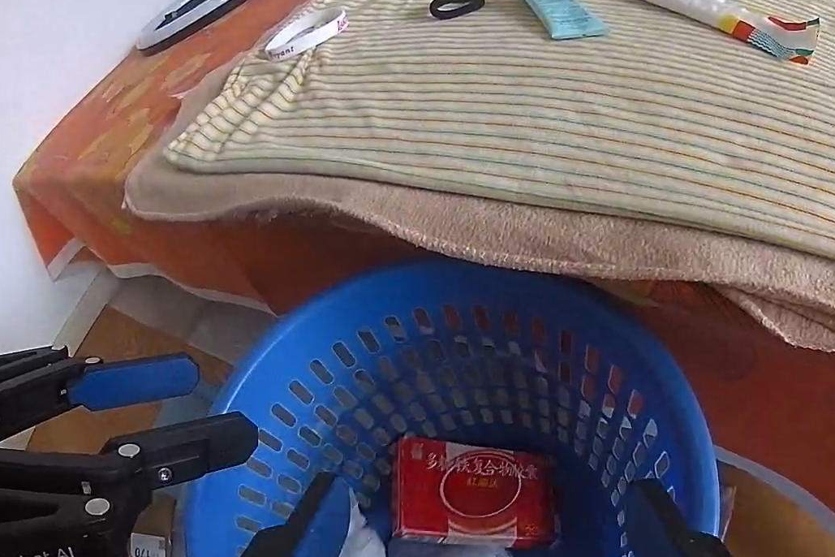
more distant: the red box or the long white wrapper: The red box
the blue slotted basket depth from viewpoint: 28.4 cm
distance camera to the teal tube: 26.4 cm
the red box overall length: 12.9 cm
